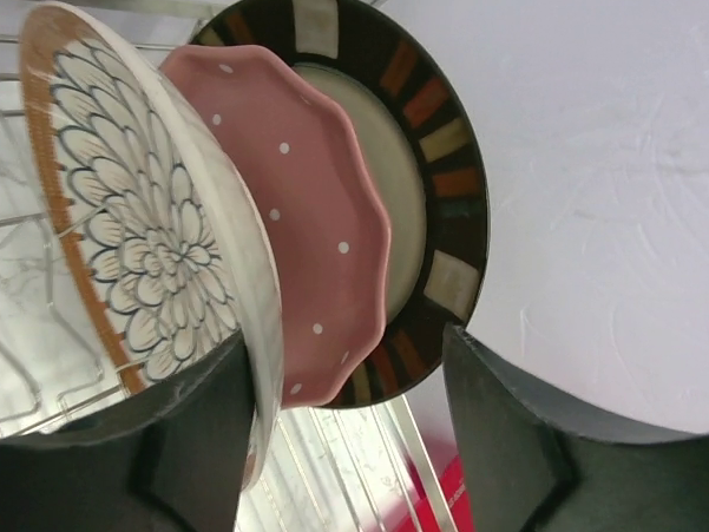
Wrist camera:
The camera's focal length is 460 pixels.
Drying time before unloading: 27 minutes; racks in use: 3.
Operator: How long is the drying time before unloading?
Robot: 27 minutes
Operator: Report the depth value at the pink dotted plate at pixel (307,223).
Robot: 22.7cm
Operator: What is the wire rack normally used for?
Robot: Holding dishes while they dry
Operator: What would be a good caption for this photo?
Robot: A dark gripper reaches around a flower-patterned plate standing in a wire rack with other colourful dishes.
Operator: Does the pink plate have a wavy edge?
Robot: Yes, its edge is scalloped.
